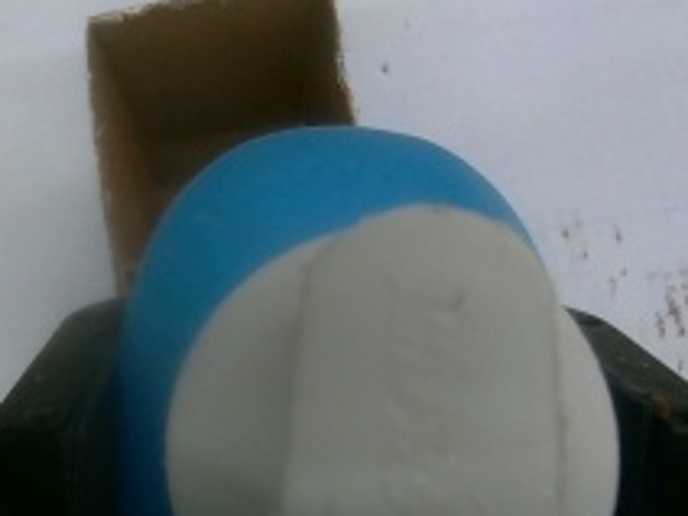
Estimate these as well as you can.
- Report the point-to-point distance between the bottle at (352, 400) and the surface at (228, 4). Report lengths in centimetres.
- Roughly 25.8 centimetres in a straight line.
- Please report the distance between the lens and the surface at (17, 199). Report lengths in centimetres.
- Somewhere near 42.7 centimetres.
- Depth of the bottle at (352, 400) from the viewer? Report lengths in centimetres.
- 6.0 centimetres from the camera.
